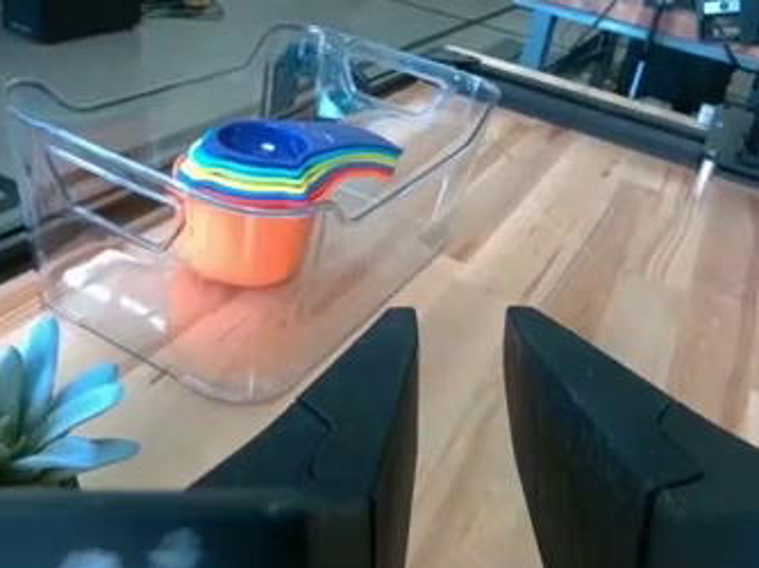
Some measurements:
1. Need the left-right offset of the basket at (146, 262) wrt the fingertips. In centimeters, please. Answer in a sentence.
The off-center distance of the basket at (146, 262) from the gripper centerline is 14.3 centimeters left.
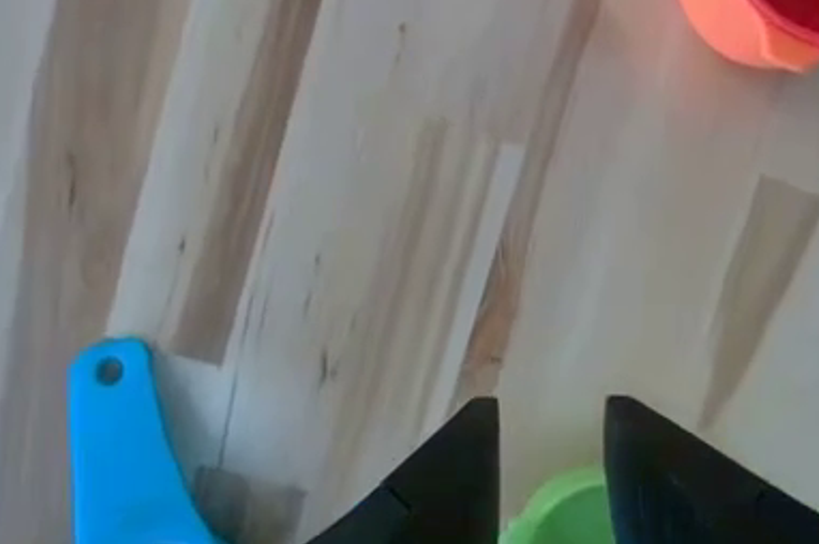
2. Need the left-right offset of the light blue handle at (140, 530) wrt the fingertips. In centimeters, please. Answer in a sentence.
The off-center distance of the light blue handle at (140, 530) from the gripper centerline is 13.5 centimeters left.
